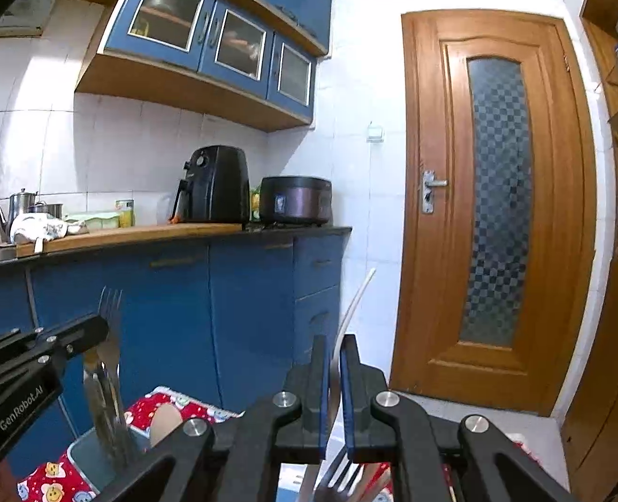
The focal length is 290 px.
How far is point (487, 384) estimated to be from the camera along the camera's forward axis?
1.028 m

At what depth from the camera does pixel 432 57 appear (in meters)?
1.037

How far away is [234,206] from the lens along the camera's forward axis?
3.277ft

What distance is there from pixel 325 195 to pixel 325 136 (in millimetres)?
394

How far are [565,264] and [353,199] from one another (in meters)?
1.006

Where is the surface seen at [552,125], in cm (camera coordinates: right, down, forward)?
(98.7, -55.2, 80.2)

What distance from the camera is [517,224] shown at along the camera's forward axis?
0.948 m

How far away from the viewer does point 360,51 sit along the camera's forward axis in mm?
1237

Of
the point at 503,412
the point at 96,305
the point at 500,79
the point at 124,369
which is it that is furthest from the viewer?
the point at 503,412

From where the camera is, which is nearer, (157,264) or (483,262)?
(157,264)

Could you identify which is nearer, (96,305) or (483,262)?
(96,305)

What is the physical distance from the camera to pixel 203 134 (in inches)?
48.09

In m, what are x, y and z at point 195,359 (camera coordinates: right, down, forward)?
(-0.311, 0.284, 0.701)

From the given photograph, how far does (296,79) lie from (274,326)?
44.87 inches

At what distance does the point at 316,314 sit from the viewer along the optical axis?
1234 mm

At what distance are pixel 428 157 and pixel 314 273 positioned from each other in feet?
2.266

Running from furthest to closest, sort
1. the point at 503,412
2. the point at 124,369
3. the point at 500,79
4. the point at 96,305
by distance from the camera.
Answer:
the point at 503,412 → the point at 500,79 → the point at 124,369 → the point at 96,305

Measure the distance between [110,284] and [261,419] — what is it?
1.932ft

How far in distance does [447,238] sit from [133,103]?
4.593 feet

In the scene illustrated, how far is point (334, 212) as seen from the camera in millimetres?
1411

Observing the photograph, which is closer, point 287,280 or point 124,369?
point 124,369

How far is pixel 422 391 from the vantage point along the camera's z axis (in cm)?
119.7

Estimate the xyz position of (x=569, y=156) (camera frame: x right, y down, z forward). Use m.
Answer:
(1.047, -0.414, 0.779)
